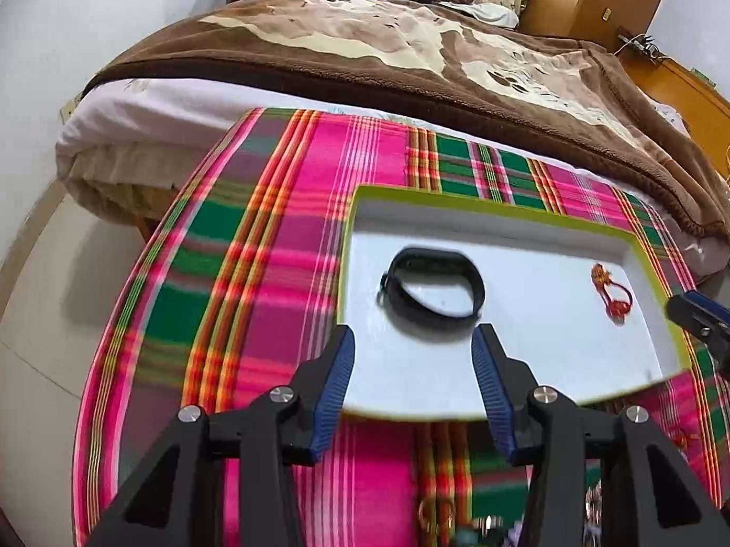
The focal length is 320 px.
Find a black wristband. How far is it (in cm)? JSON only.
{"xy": [423, 261], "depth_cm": 20.8}
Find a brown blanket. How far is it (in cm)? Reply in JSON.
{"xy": [604, 110], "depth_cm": 92.9}
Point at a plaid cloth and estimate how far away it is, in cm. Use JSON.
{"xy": [228, 299], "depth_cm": 17.1}
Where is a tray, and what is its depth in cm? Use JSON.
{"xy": [534, 259], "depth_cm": 25.4}
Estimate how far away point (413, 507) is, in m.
0.125
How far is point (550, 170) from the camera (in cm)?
36.0
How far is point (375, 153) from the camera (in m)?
0.295
